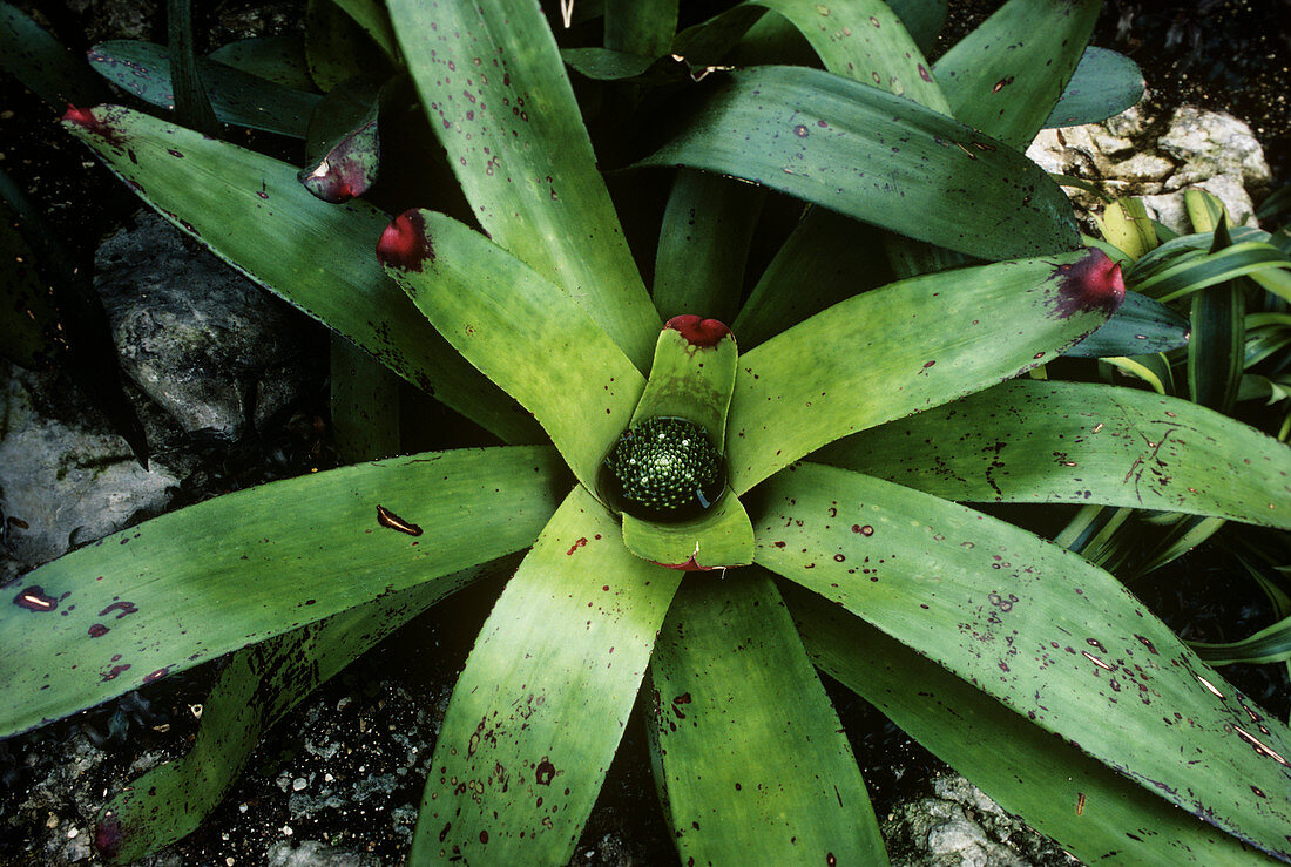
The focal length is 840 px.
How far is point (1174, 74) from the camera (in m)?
0.92
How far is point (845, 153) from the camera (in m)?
0.51
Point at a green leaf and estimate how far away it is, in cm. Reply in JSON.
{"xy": [293, 249], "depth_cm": 50.3}
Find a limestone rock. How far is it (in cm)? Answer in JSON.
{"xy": [197, 332], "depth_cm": 63.4}
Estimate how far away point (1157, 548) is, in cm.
68.6
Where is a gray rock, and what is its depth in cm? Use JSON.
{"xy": [1158, 162], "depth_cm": 86.8}
